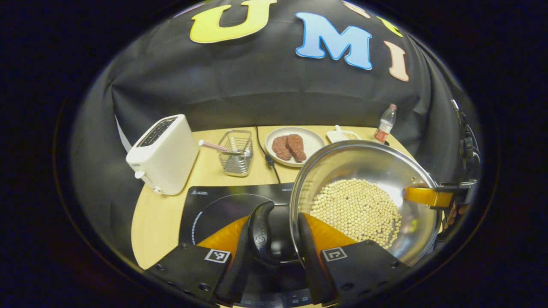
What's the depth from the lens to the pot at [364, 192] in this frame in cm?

20.5 centimetres

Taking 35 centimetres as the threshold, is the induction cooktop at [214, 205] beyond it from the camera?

no

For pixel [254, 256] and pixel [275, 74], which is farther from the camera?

pixel [275, 74]

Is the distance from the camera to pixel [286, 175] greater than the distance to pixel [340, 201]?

yes

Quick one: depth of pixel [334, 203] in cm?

19.5 centimetres

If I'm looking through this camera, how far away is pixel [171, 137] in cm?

29.8 centimetres

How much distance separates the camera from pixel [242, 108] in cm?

52.2 centimetres

